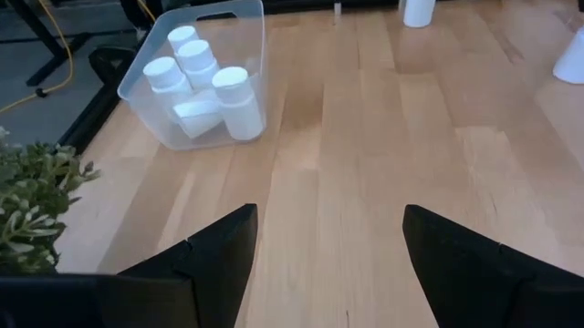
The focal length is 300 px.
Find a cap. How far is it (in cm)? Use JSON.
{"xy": [183, 35], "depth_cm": 36.0}
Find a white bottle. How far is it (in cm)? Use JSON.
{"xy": [240, 108], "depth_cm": 29.6}
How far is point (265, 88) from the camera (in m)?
0.391
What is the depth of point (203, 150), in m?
0.333
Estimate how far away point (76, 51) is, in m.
2.428
